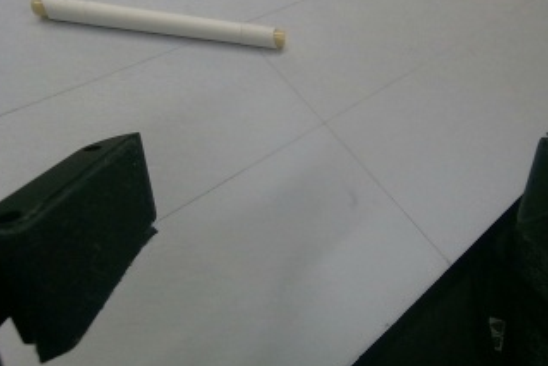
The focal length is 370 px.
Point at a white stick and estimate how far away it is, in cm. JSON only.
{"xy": [64, 9], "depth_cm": 21.5}
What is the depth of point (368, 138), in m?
0.227
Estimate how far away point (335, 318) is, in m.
0.175
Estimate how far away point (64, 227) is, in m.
0.062
